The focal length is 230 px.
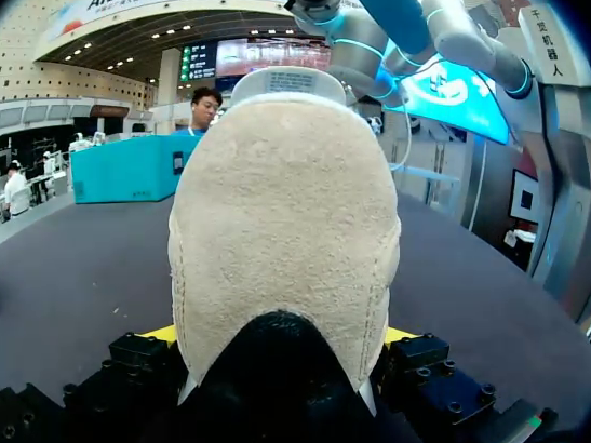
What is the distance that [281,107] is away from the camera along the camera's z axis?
6.3cm

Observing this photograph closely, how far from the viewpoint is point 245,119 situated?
0.06 m

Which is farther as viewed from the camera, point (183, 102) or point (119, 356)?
point (183, 102)

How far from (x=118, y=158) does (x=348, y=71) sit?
19.84 inches

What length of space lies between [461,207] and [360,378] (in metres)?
2.03

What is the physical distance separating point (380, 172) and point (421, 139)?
172.88 inches

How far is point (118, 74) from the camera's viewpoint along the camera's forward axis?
4.61 meters

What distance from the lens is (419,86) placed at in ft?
3.86

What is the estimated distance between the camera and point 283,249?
60mm

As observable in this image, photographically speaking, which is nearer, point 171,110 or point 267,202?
point 267,202

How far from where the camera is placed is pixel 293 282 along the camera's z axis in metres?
0.06

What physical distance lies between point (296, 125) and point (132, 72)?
8725 mm

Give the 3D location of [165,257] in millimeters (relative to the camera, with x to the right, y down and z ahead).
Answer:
(-134, 36, 208)

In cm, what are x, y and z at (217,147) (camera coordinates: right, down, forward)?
(-2.2, -2.2, 6.1)

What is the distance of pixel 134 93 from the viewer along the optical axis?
532.2cm

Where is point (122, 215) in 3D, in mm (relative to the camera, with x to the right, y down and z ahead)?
(-306, -16, 322)

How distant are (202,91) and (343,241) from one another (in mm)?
1556

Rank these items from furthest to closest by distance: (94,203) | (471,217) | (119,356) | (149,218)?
(471,217)
(94,203)
(149,218)
(119,356)

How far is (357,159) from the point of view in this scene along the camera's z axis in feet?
0.21

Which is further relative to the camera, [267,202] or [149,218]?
[149,218]

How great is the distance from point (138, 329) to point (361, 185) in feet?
0.51

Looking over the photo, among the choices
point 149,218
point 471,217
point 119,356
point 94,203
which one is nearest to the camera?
point 119,356

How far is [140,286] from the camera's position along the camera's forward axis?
156 millimetres
